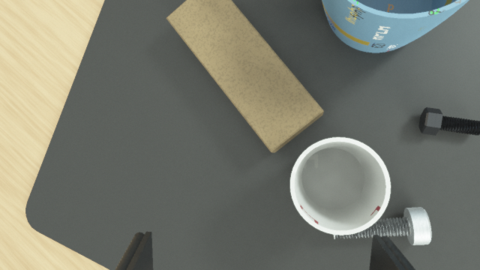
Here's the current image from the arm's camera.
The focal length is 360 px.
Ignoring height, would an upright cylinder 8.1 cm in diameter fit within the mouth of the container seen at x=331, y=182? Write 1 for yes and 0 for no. 0
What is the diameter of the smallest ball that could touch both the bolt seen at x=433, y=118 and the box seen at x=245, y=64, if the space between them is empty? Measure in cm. 5.2
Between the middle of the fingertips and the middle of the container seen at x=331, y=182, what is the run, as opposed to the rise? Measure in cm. 3.8
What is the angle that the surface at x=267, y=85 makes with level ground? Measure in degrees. 0
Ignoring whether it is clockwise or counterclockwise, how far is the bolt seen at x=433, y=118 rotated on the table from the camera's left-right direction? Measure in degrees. 10
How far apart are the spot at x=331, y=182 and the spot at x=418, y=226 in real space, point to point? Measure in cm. 4.8
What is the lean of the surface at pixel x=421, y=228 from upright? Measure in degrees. 86
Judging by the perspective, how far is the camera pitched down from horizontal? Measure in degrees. 78
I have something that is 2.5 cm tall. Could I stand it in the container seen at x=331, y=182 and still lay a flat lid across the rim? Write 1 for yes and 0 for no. 1
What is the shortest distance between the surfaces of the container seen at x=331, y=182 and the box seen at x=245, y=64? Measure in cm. 1.2
